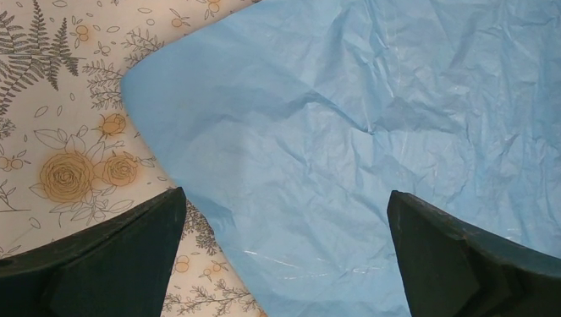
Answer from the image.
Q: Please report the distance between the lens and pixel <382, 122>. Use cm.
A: Roughly 35.8 cm from the viewpoint.
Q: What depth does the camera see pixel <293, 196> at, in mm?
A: Maybe 333 mm.
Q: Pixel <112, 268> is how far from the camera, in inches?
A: It's 3.6 in away.
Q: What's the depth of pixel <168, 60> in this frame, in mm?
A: Close to 304 mm.
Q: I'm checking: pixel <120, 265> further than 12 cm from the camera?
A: nope
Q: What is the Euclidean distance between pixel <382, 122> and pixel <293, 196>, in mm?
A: Estimated: 116 mm.
